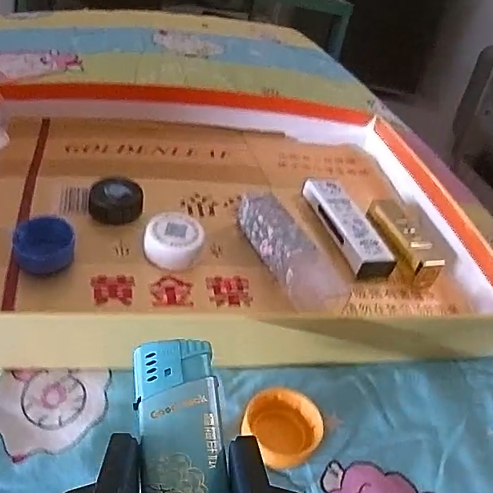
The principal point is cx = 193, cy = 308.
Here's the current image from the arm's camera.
Tell me the x, y and z of the teal lighter as seen from the camera, in m, with x forward, y left, z up. -> (0.117, -0.001, -0.038)
